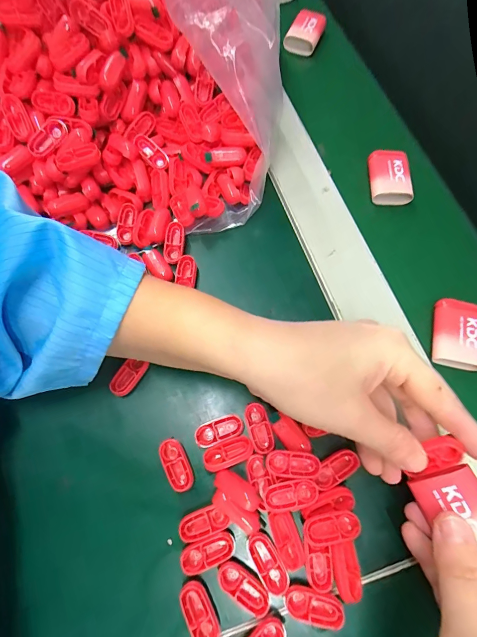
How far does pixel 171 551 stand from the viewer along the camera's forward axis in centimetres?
21.7

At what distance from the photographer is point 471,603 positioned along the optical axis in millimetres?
146

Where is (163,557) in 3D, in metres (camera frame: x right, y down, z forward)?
(-0.048, 0.153, 0.215)

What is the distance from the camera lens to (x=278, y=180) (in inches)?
11.45

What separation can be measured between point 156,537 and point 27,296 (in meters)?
0.17

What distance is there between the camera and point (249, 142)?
0.936 ft

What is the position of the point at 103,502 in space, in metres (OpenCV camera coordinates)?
(-0.092, 0.125, 0.228)

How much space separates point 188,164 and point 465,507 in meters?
0.31

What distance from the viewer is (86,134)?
272 mm

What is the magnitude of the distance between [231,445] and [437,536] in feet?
0.41

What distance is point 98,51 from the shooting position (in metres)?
0.27

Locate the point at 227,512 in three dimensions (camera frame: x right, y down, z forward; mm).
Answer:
(-7, 123, 214)

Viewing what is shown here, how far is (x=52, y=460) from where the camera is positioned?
23.7 centimetres

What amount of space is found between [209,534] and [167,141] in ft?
1.06

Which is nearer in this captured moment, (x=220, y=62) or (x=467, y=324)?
(x=467, y=324)

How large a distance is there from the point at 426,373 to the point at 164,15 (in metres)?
0.34

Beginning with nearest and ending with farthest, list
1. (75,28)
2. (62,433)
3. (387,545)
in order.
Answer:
(387,545), (62,433), (75,28)

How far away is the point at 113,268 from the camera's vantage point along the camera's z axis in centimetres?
19.1

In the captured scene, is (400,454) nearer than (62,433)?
Yes

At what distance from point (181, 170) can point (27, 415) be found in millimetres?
231

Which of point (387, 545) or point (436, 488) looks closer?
point (436, 488)

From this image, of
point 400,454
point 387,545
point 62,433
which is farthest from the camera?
point 62,433

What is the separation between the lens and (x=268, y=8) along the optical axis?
27.7cm
